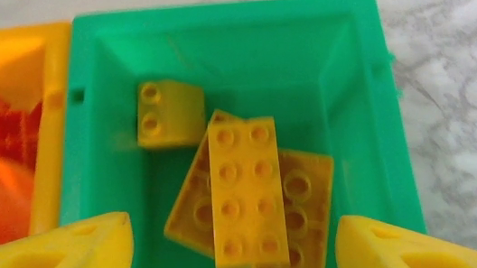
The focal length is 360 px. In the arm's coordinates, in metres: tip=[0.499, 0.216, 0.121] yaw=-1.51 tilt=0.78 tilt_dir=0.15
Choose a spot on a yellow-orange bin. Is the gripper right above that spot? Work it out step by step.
Yellow-orange bin: pixel (19, 63)
Going straight down, the gripper lands at: (249, 229)
Offset right in the image ≈ -0.100 m
Offset up in the image ≈ 0.069 m
Image right, in the arm's axes = (cos(yaw), sin(yaw)) = (cos(-1.51), sin(-1.51)) = (0.061, -0.998)
Image up, in the arm's axes = (-sin(yaw), cos(yaw)) = (0.998, 0.061)
Move = offset right * image right + offset up * image up = -0.100 * (0.061, -0.998) + 0.069 * (0.998, 0.061) = (0.063, 0.104) m
New position = tip + move = (0.499, 0.216) + (0.063, 0.104) = (0.562, 0.320) m
Distance to move = sqrt(0.063^2 + 0.104^2) = 0.122 m
Lined up (within 0.02 m)? 0.122 >= 0.02, so no
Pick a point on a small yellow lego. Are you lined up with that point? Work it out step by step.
Small yellow lego: pixel (172, 106)
Going straight down, the gripper lands at: (249, 229)
Offset right in the image ≈ -0.039 m
Offset up in the image ≈ 0.058 m
Image right, in the arm's axes = (cos(yaw), sin(yaw)) = (cos(-1.51), sin(-1.51)) = (0.061, -0.998)
Image up, in the arm's axes = (-sin(yaw), cos(yaw)) = (0.998, 0.061)
Move = offset right * image right + offset up * image up = -0.039 * (0.061, -0.998) + 0.058 * (0.998, 0.061) = (0.056, 0.042) m
New position = tip + move = (0.499, 0.216) + (0.056, 0.042) = (0.555, 0.258) m
Distance to move = sqrt(0.056^2 + 0.042^2) = 0.070 m
Lined up (within 0.02 m)? 0.070 >= 0.02, so no
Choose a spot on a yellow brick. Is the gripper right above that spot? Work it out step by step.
Yellow brick: pixel (190, 223)
Going straight down, the gripper lands at: (249, 229)
Offset right in the image ≈ -0.029 m
Offset up in the image ≈ 0.003 m
Image right, in the arm's axes = (cos(yaw), sin(yaw)) = (cos(-1.51), sin(-1.51)) = (0.061, -0.998)
Image up, in the arm's axes = (-sin(yaw), cos(yaw)) = (0.998, 0.061)
Move = offset right * image right + offset up * image up = -0.029 * (0.061, -0.998) + 0.003 * (0.998, 0.061) = (0.001, 0.029) m
New position = tip + move = (0.499, 0.216) + (0.001, 0.029) = (0.500, 0.245) m
Distance to move = sqrt(0.001^2 + 0.029^2) = 0.029 m
Lined up (within 0.02 m)? 0.029 >= 0.02, so no
